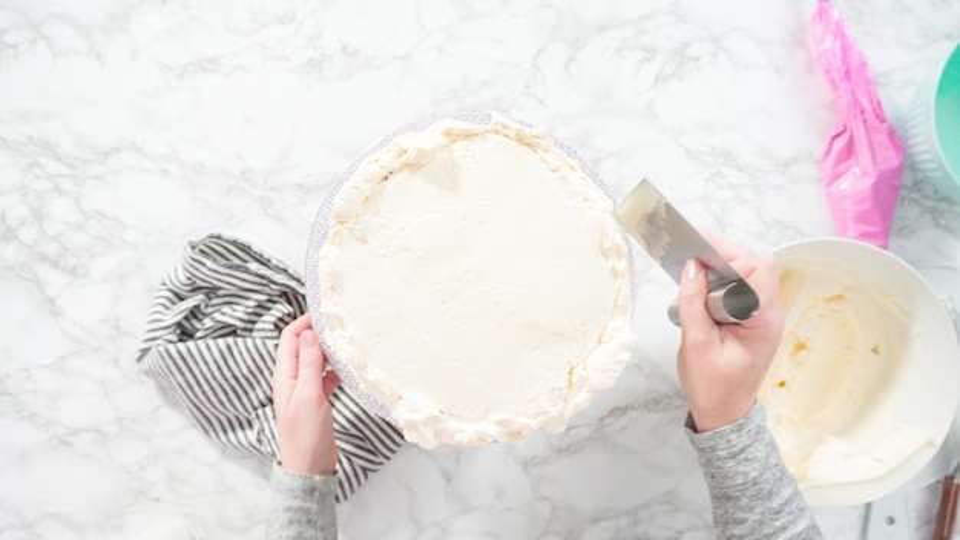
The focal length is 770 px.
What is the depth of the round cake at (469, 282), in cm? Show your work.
Edge pixels: (472, 118), (472, 445)
Physical span ≈ 29.2 cm
Span in the image = 445 − 118 = 327 px
Depth = focal length × physical span ÷ span in the image = 770 × 29.2 ÷ 327 = 68.8 cm
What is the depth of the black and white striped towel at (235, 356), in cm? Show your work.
Edge pixels: (166, 277), (379, 469)
Physical span ≈ 31.5 cm
Span in the image = √((379 − 166)² + (469 − 277)²) = 287 px
Depth = focal length × physical span ÷ span in the image = 770 × 31.5 ÷ 287 = 84.5 cm
